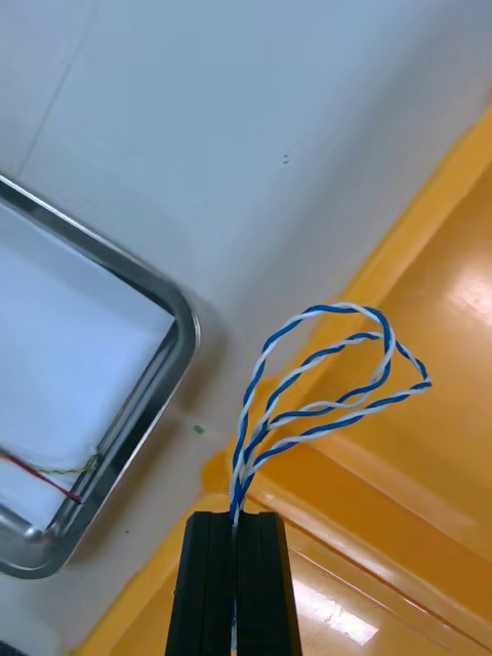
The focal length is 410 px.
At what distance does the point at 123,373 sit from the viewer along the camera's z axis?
11.16 inches

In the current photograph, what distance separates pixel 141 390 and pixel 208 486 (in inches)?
3.36

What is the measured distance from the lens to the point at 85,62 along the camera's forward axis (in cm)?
23.9

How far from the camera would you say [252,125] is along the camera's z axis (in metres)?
0.240

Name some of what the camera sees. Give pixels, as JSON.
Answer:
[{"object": "cable", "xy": [328, 379]}]

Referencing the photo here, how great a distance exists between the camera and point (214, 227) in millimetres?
258

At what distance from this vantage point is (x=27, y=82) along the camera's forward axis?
0.245m

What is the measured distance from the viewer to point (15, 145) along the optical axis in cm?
25.4

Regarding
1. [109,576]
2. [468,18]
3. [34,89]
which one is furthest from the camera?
[109,576]

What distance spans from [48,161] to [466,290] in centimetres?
27.9

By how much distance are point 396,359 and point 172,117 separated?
209 millimetres

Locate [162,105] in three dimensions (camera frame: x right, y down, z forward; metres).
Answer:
(-0.045, -0.134, 0.241)

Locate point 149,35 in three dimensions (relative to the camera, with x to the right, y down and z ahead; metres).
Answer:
(-0.051, -0.171, 0.233)

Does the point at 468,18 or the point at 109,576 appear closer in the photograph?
the point at 468,18

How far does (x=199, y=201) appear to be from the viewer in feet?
0.833

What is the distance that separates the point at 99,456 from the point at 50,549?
3.17 inches

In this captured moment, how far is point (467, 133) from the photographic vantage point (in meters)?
0.231

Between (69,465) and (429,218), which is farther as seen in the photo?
(69,465)
